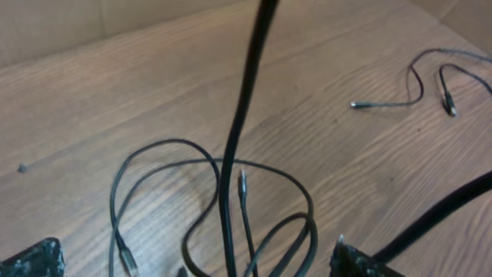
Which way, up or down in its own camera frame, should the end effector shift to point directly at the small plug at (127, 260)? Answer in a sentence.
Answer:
To point straight at the small plug at (127, 260), the robot's hand shifts in its camera picture down.
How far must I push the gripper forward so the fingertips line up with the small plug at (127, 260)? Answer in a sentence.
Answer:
In the pointing direction, the distance still to close between the jaws and the small plug at (127, 260) is 15.6 centimeters.
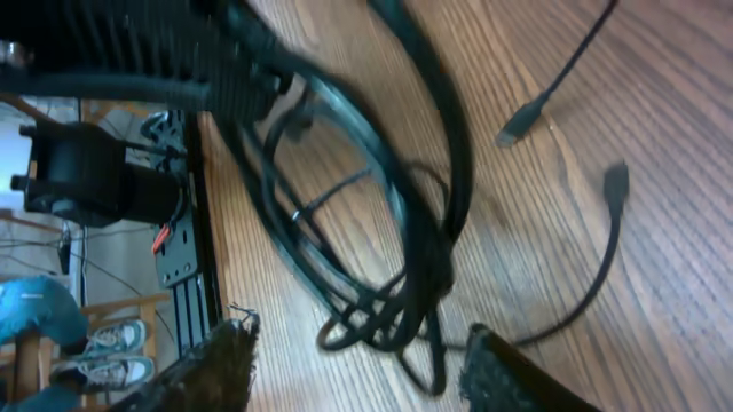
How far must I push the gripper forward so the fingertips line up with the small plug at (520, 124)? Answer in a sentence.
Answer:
In the pointing direction, the distance still to close between the jaws and the small plug at (520, 124) is 21.2 centimeters.
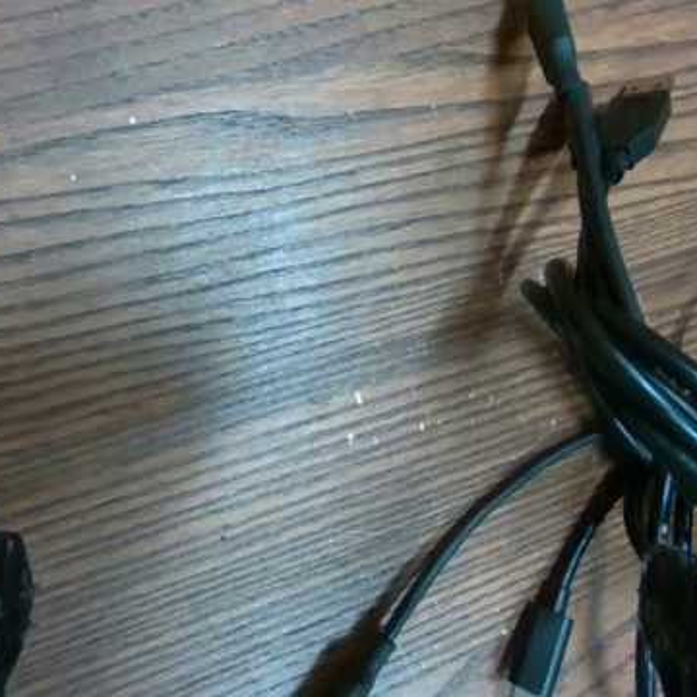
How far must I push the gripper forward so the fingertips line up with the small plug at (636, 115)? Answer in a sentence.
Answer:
In the pointing direction, the distance still to close between the jaws and the small plug at (636, 115) is 11.3 centimeters.
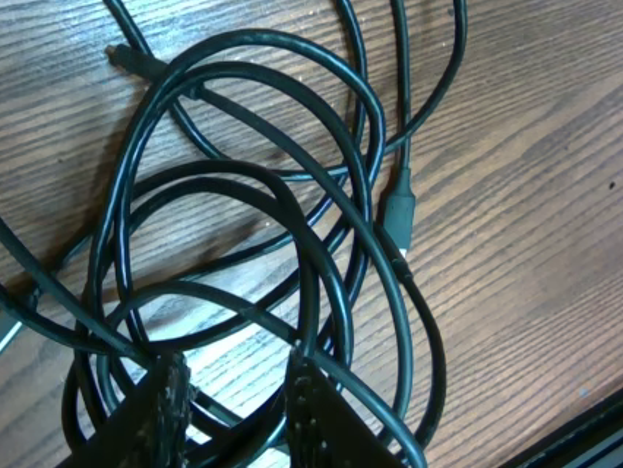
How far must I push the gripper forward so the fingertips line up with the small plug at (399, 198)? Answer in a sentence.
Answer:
In the pointing direction, the distance still to close between the jaws and the small plug at (399, 198) is 12.3 centimeters.
